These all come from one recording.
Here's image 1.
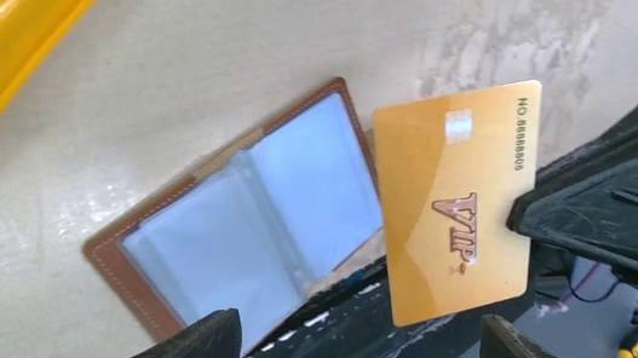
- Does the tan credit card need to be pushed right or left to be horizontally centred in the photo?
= left
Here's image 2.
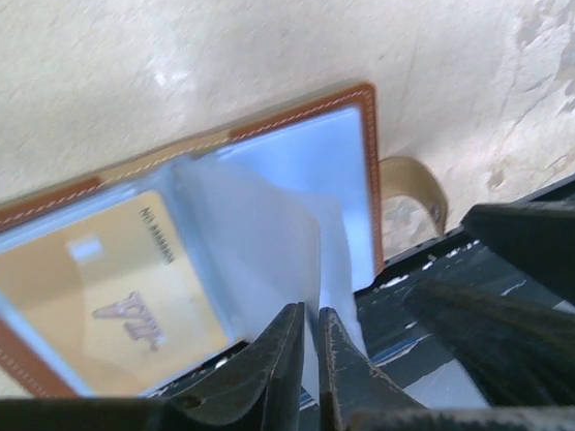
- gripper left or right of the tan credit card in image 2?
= right
